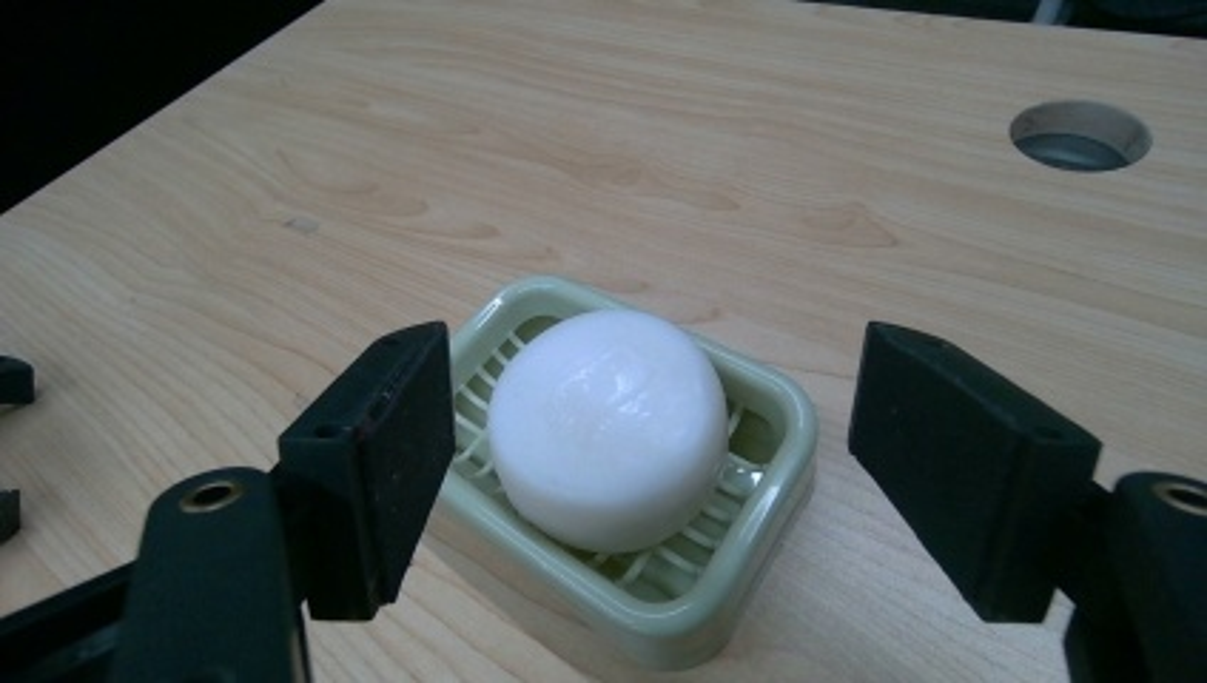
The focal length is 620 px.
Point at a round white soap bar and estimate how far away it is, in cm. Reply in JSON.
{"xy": [604, 425], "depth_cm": 16.0}
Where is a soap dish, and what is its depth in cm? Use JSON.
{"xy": [659, 596], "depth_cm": 15.8}
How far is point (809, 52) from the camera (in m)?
0.34
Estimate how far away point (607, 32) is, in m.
0.39
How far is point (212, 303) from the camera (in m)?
0.31
